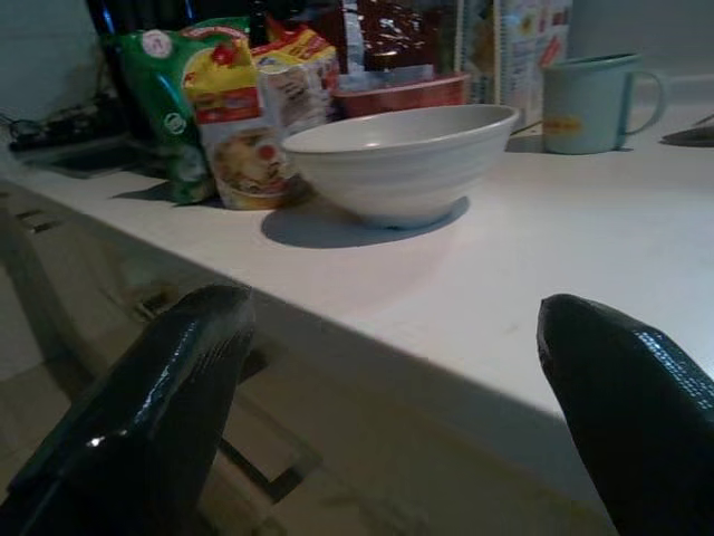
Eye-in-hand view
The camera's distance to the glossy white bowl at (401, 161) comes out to 10.0 inches.
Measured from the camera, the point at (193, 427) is 2.7 inches away.
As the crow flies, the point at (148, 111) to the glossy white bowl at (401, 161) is 11.6 inches.
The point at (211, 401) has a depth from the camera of 3.0 inches.
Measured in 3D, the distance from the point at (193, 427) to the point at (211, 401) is 0.3 inches.
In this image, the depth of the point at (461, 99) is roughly 16.7 inches.
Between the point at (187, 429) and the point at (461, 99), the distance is 16.4 inches.
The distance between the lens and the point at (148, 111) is 16.9 inches.
